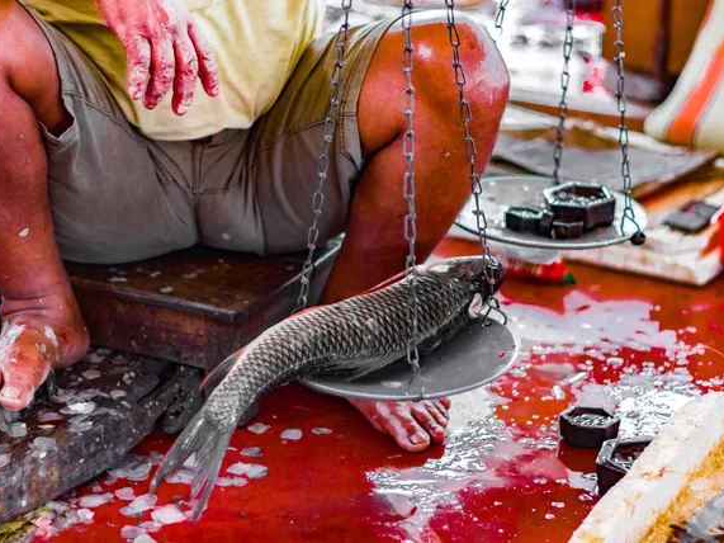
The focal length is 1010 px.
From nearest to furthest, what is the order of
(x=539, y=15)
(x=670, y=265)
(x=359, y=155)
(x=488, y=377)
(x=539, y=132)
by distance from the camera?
(x=488, y=377) → (x=359, y=155) → (x=670, y=265) → (x=539, y=132) → (x=539, y=15)

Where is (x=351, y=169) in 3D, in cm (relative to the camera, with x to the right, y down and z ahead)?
(-3, -29, 283)

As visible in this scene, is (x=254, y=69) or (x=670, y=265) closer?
(x=254, y=69)

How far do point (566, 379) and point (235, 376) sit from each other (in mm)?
1420

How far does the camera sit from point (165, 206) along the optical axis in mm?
2955

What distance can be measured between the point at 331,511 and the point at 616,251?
201 centimetres

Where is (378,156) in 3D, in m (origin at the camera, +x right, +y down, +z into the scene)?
(0.05, -0.32, 2.81)

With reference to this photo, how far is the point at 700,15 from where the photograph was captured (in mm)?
5736

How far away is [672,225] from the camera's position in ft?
14.0

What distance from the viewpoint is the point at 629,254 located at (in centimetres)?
405

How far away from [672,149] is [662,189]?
50 cm

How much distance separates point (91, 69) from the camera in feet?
8.97

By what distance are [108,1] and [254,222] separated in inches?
34.7

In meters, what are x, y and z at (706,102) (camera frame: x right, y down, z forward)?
(1.81, -0.89, 5.28)

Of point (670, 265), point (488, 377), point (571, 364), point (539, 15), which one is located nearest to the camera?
point (488, 377)

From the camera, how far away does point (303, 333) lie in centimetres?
224

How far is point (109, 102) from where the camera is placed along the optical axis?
2748 mm

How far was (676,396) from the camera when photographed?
3.10 meters

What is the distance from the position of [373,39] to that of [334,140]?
30cm

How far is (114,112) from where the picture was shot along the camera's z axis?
2.76m

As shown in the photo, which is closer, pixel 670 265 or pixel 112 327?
pixel 112 327

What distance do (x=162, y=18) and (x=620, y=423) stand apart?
5.56ft

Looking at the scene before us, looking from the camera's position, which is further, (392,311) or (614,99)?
(614,99)
